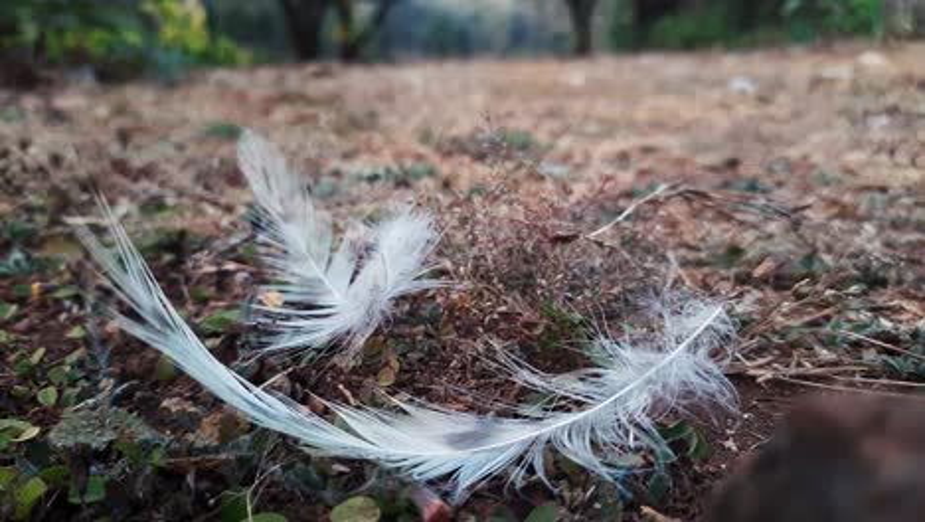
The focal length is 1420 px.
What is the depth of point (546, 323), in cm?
28.4
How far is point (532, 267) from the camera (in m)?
0.295
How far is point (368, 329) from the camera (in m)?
0.290
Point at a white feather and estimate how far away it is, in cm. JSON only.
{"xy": [459, 434], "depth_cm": 24.9}
